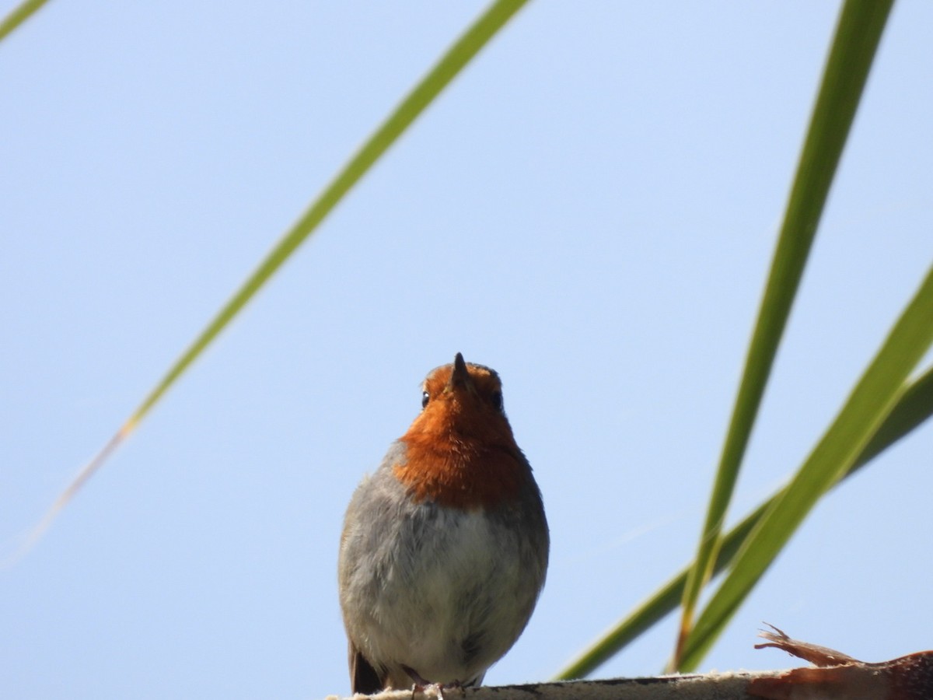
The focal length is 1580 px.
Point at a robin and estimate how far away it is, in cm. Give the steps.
Position in the image: (442, 543)
Opposite edges: (410, 686), (480, 367)
Size in pixels = √((480 − 410)² + (686 − 367)²) = 327 px
Physical size ≈ 10.5 cm
Distance = focal length × physical size ÷ size in pixels = 1580 × 10.5 ÷ 327 = 50.7 cm
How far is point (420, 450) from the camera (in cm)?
51.7
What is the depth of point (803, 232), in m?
0.278
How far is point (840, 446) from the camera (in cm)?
27.3
